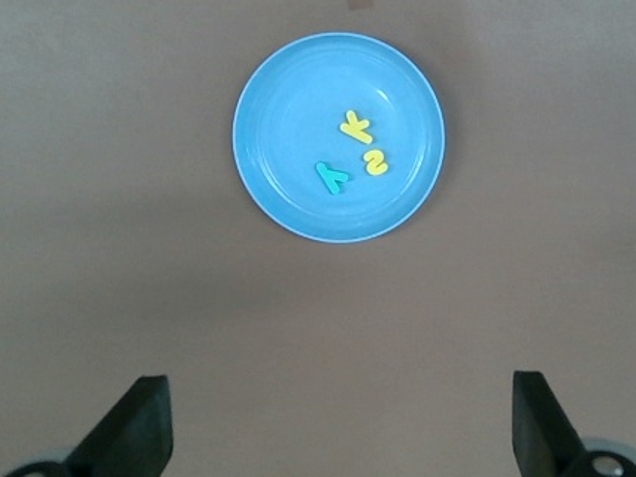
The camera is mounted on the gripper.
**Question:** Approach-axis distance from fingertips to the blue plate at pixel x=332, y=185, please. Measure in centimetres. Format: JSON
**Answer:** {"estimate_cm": 40.0}

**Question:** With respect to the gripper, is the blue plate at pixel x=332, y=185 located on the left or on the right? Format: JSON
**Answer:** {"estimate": "left"}

